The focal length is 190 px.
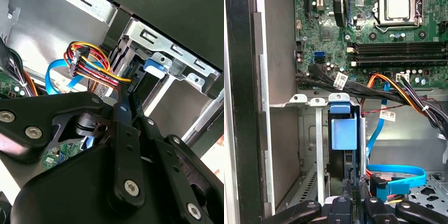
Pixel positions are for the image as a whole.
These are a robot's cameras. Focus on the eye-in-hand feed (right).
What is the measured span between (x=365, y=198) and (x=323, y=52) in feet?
0.747

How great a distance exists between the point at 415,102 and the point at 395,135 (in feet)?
0.303

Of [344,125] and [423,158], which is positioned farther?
[423,158]

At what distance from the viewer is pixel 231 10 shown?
13.9 cm

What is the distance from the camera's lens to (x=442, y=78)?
0.911ft

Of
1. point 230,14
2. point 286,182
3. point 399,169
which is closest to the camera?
point 230,14

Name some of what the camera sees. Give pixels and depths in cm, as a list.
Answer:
- grey metal cage (310,139): 31.5 cm

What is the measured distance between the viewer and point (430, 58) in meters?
0.270

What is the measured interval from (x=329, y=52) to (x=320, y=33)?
32mm

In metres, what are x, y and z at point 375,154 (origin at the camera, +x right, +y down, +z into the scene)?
(0.067, 0.073, 0.312)

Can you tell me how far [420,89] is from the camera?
28.9cm

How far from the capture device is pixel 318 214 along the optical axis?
9.7 centimetres

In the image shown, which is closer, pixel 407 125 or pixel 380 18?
pixel 380 18

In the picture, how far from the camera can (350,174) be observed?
0.535 ft

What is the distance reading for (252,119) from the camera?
0.471 ft

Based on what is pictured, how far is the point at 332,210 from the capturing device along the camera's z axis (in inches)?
3.80

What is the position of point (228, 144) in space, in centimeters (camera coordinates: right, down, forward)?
(-19.2, 5.8, 33.6)

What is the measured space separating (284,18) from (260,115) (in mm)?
168
